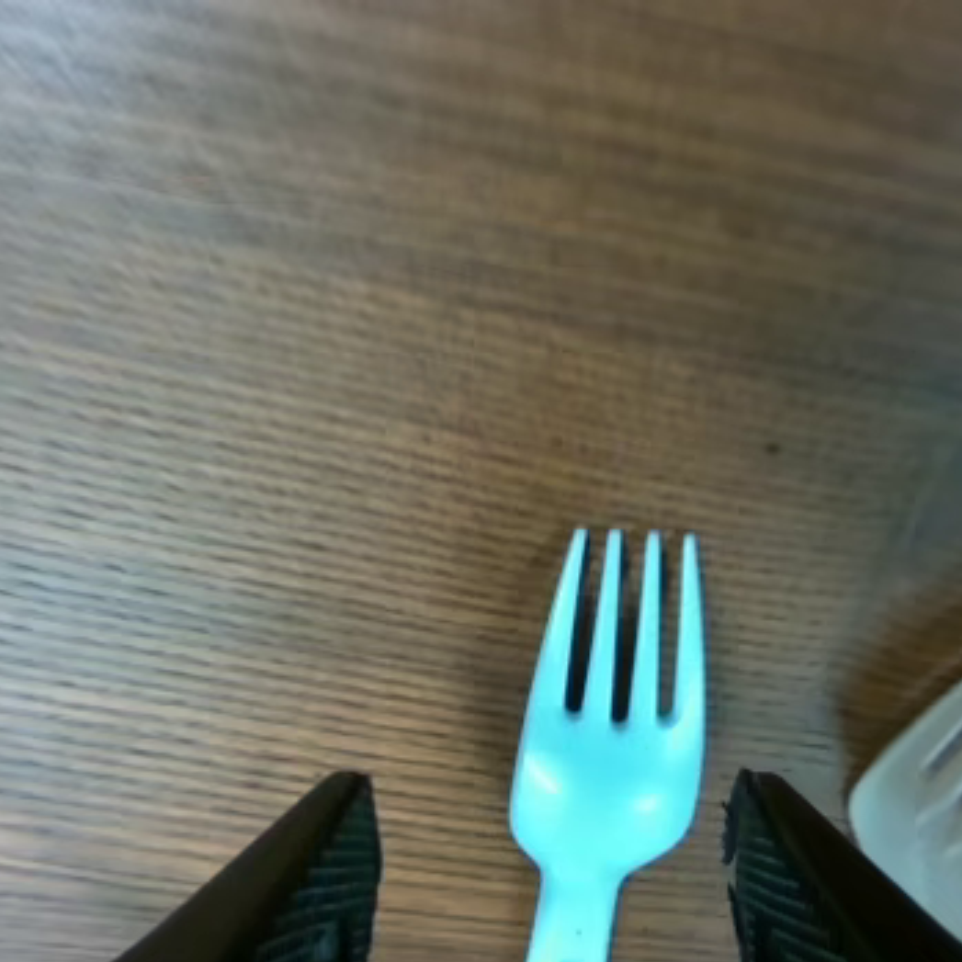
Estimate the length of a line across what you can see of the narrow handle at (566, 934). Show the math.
Physical size ≈ 1.3 cm
Edge pixels: (532, 930), (611, 941)
Size in pixels = √((611 - 532)² + (941 - 930)²) = 80 px
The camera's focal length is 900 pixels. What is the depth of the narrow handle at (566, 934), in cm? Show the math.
Distance = focal length · physical size / size in pixels = 900 · 1.3 / 80 = 14.6 cm
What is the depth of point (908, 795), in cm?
13.3
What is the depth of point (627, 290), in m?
0.105
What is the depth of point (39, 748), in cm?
12.3
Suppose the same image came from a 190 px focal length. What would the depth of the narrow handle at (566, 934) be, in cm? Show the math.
Distance = focal length · physical size / size in pixels = 190 · 1.3 / 80 = 3.1 cm
